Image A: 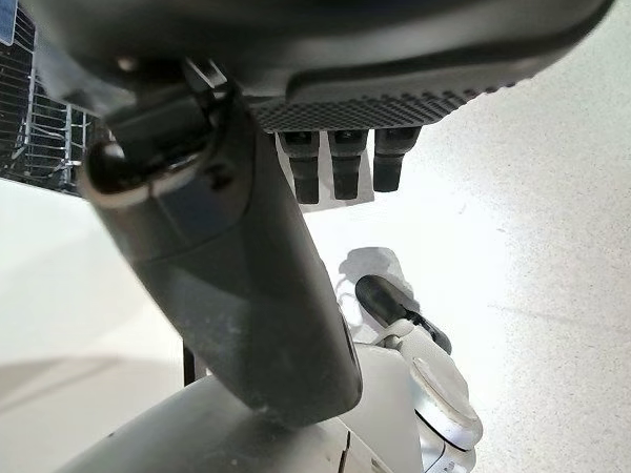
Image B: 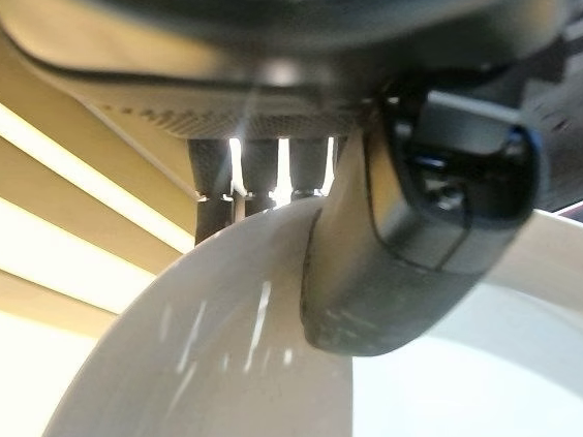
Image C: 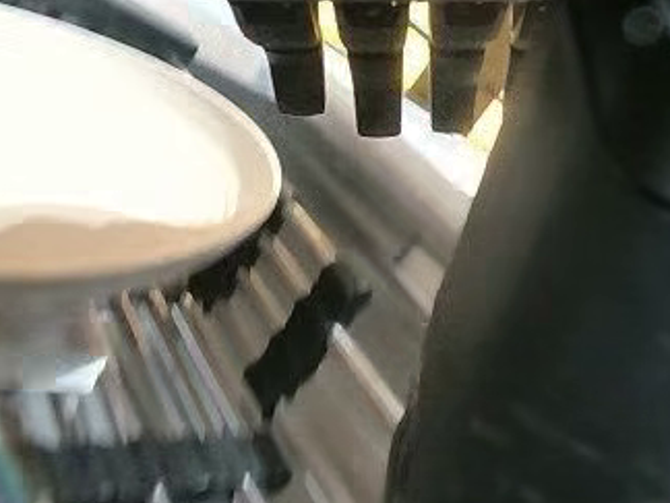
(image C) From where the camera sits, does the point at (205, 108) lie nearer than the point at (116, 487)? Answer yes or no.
No
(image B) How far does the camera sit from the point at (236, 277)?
9.1 cm
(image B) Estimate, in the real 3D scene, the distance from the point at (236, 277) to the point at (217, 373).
3.0 cm
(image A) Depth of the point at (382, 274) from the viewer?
64.0 cm
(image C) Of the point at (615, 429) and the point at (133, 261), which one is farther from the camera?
The point at (133, 261)
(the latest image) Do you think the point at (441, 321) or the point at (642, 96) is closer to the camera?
The point at (642, 96)
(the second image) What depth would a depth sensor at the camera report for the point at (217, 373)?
9.4 cm
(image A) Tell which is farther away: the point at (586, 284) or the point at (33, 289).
The point at (586, 284)
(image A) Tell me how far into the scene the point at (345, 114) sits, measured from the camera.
8.0 cm
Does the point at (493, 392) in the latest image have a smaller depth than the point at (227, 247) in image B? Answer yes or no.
Yes
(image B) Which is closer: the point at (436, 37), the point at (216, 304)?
The point at (436, 37)
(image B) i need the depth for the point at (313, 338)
8.4 cm
